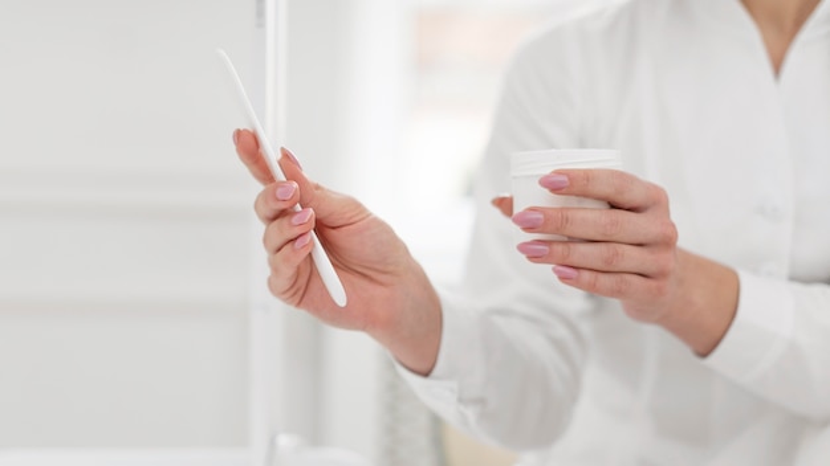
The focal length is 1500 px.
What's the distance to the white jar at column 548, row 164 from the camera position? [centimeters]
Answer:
Looks like 109.7cm.
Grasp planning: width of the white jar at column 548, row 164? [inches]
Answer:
Around 3.4in, I'd say.
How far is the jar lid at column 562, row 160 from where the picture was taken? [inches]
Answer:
About 43.3in from the camera.
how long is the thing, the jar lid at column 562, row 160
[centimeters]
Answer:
Somewhere around 7.9cm.
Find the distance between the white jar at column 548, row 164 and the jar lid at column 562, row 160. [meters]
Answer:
Somewhere around 0.011m.
